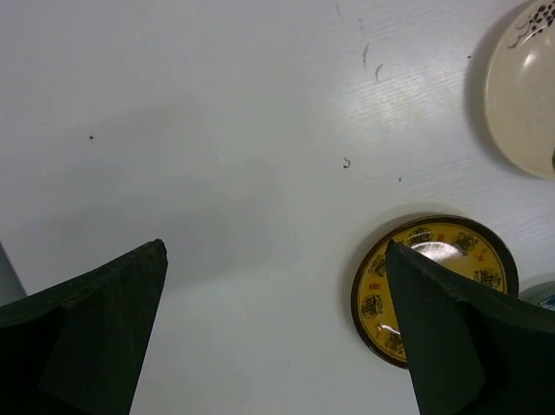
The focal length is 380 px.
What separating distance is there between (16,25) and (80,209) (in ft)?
0.500

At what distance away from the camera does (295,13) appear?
0.973 ft

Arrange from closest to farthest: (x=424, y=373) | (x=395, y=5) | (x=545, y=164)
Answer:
(x=424, y=373)
(x=395, y=5)
(x=545, y=164)

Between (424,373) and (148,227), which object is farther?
(148,227)

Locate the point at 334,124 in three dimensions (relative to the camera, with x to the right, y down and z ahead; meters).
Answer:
(0.048, -0.070, 0.315)

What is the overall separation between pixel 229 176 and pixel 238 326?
0.467 ft

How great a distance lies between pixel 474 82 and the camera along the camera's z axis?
30.6 centimetres

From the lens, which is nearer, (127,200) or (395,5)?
(395,5)

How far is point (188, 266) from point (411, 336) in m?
0.258

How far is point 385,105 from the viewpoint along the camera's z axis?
31.1 centimetres

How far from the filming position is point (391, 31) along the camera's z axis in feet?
0.979

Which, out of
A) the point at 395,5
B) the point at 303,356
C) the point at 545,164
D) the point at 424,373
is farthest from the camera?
the point at 303,356

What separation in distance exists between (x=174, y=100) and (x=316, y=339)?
0.821 feet

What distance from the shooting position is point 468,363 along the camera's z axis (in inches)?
3.15

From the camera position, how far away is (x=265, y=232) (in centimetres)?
33.7

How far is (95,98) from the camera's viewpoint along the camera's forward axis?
313 millimetres

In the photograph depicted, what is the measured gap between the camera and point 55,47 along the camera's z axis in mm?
304

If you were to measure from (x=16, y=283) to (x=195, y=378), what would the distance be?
18.9 centimetres

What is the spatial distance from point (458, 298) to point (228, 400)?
0.347m

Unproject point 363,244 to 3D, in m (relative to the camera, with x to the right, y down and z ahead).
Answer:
(0.077, 0.033, 0.339)

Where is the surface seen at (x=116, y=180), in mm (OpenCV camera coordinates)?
(-137, -23, 328)

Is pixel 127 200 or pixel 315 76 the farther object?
pixel 127 200

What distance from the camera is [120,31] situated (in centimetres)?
30.1
